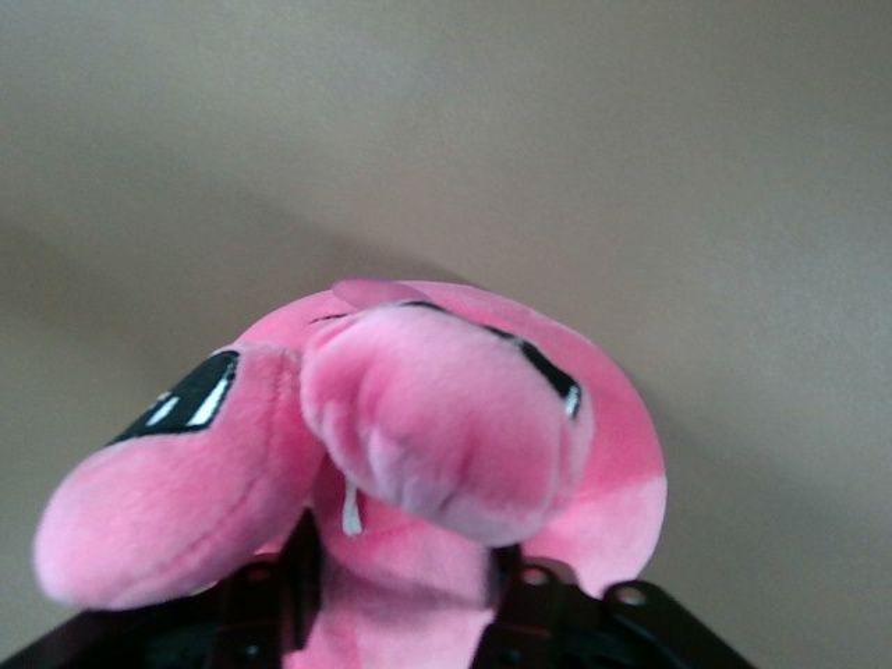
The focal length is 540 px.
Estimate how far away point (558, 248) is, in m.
0.25
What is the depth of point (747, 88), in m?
0.23
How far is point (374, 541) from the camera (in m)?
0.13
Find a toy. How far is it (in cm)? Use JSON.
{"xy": [446, 418], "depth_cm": 11.5}
